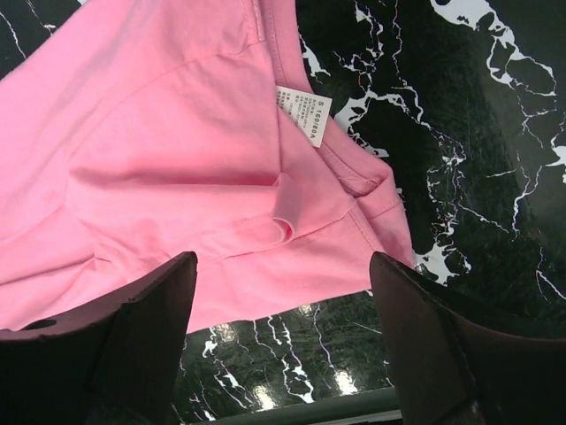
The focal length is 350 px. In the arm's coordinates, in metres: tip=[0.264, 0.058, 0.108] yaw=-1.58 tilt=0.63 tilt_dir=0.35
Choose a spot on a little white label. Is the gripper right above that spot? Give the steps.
Little white label: at (307, 110)
Going straight down, the gripper lands at: (317, 209)
Gap right in the picture ≈ -0.008 m
Gap up in the picture ≈ 0.063 m
Picture right, in the arm's axes = (cos(yaw), sin(yaw)) = (cos(-1.58), sin(-1.58)) = (-0.009, -1.000)
Picture up, in the arm's axes = (-sin(yaw), cos(yaw)) = (1.000, -0.009)
Move = gap right × picture right + gap up × picture up = -0.008 × (-0.009, -1.000) + 0.063 × (1.000, -0.009) = (0.063, 0.007) m
Target = tip + move = (0.264, 0.058) + (0.063, 0.007) = (0.327, 0.065) m
Distance to move = √(0.063² + 0.007²) = 0.063 m
Lined up (within 0.02 m)? 0.063 ≥ 0.02, so no
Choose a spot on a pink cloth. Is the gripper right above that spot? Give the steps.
Pink cloth: at (152, 148)
Going straight down, the gripper lands at: (317, 209)
Gap right in the picture ≈ -0.118 m
Gap up in the picture ≈ 0.039 m
Picture right, in the arm's axes = (cos(yaw), sin(yaw)) = (cos(-1.58), sin(-1.58)) = (-0.009, -1.000)
Picture up, in the arm's axes = (-sin(yaw), cos(yaw)) = (1.000, -0.009)
Move = gap right × picture right + gap up × picture up = -0.118 × (-0.009, -1.000) + 0.039 × (1.000, -0.009) = (0.040, 0.118) m
Target = tip + move = (0.264, 0.058) + (0.040, 0.118) = (0.304, 0.176) m
Distance to move = √(0.040² + 0.118²) = 0.125 m
Lined up (within 0.02 m)? 0.125 ≥ 0.02, so no
